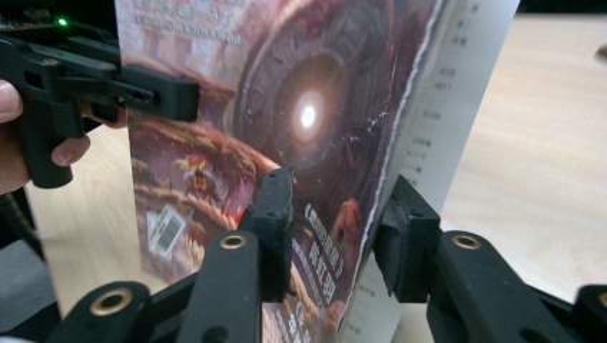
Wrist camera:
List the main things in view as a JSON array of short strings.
["book or magazine", "black gripper jaws", "black handheld device", "hand", "light wooden surface"]
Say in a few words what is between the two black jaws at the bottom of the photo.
The edge of a book or magazine
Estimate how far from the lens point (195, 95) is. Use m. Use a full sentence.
Point (195, 95) sits 0.163 meters from the camera.
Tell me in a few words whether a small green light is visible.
Yes, at the upper left
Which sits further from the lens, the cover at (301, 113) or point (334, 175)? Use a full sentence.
Looking at point (334, 175) and the cover at (301, 113), the one further back is the cover at (301, 113).
